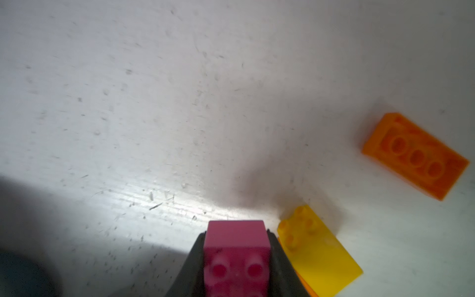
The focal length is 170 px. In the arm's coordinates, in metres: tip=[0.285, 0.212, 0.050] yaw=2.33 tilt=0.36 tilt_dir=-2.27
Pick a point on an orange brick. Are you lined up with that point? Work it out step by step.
Orange brick: at (416, 156)
Going straight down, the gripper lands at: (235, 241)
Gap right in the image ≈ 0.126 m
Gap up in the image ≈ 0.040 m
Image right, in the arm's axes = (cos(yaw), sin(yaw)) = (cos(2.33), sin(2.33)) = (-0.688, 0.725)
Image up, in the arm's axes = (-sin(yaw), cos(yaw)) = (-0.725, -0.688)
Move = gap right × image right + gap up × image up = 0.126 × (-0.688, 0.725) + 0.040 × (-0.725, -0.688) = (-0.116, 0.064) m
New position = tip + move = (0.285, 0.212) + (-0.116, 0.064) = (0.169, 0.276) m
Length of the move = √((-0.116)² + 0.064²) = 0.132 m
Lined up (within 0.02 m)? 0.132 ≥ 0.02, so no
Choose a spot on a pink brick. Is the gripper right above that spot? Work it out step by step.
Pink brick: at (235, 254)
Going straight down, the gripper lands at: (235, 241)
Gap right in the image ≈ 0.001 m
Gap up in the image ≈ 0.006 m, after correcting for the viewing angle (in raw pixels, the point is below the landing spot)
Image right, in the arm's axes = (cos(yaw), sin(yaw)) = (cos(2.33), sin(2.33)) = (-0.688, 0.725)
Image up, in the arm's axes = (-sin(yaw), cos(yaw)) = (-0.725, -0.688)
Move = gap right × image right + gap up × image up = 0.001 × (-0.688, 0.725) + 0.006 × (-0.725, -0.688) = (-0.005, -0.003) m
New position = tip + move = (0.285, 0.212) + (-0.005, -0.003) = (0.280, 0.209) m
Length of the move = √((-0.005)² + (-0.003)²) = 0.006 m
Lined up (within 0.02 m)? 0.006 < 0.02, so yes
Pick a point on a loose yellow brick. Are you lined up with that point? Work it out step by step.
Loose yellow brick: at (316, 252)
Going straight down, the gripper lands at: (235, 241)
Gap right in the image ≈ 0.050 m
Gap up in the image ≈ -0.013 m
Image right, in the arm's axes = (cos(yaw), sin(yaw)) = (cos(2.33), sin(2.33)) = (-0.688, 0.725)
Image up, in the arm's axes = (-sin(yaw), cos(yaw)) = (-0.725, -0.688)
Move = gap right × image right + gap up × image up = 0.050 × (-0.688, 0.725) + (-0.013) × (-0.725, -0.688) = (-0.025, 0.045) m
New position = tip + move = (0.285, 0.212) + (-0.025, 0.045) = (0.260, 0.257) m
Length of the move = √((-0.025)² + 0.045²) = 0.051 m
Lined up (within 0.02 m)? 0.051 ≥ 0.02, so no
